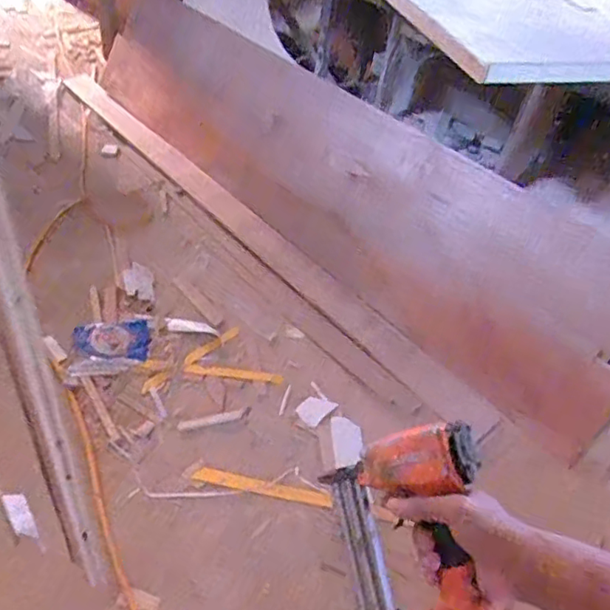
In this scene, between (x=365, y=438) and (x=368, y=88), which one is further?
(x=368, y=88)

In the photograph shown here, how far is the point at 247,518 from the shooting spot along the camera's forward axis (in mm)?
1382

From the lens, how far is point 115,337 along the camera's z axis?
1.73m

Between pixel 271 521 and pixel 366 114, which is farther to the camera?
pixel 366 114

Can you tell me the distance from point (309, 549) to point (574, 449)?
0.91 metres

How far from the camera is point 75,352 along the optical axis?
166.8cm

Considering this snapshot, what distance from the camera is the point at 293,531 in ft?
4.47

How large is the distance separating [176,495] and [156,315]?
0.66m

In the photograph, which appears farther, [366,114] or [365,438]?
[366,114]

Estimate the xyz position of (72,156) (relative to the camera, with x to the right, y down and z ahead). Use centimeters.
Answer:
(-106.1, -67.4, 262.1)

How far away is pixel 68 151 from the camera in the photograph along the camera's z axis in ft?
8.70

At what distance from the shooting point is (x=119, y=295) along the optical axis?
1881mm

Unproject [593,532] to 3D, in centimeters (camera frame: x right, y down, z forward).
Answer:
(92.0, 72.7, 183.5)

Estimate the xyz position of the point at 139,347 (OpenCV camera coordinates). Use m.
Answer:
(-0.494, 0.127, 1.723)

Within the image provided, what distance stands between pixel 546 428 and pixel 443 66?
122.8 centimetres

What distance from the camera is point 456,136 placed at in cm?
230.0

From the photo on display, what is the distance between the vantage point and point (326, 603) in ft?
4.12

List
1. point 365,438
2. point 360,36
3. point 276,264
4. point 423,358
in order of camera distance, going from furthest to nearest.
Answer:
point 360,36 → point 276,264 → point 423,358 → point 365,438

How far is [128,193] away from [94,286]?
67.2 centimetres

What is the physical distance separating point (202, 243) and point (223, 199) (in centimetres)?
21.2

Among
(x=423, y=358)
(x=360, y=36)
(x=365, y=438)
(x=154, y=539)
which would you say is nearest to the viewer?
(x=154, y=539)

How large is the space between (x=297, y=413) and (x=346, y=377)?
19.2 cm

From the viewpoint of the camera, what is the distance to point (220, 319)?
73.39 inches
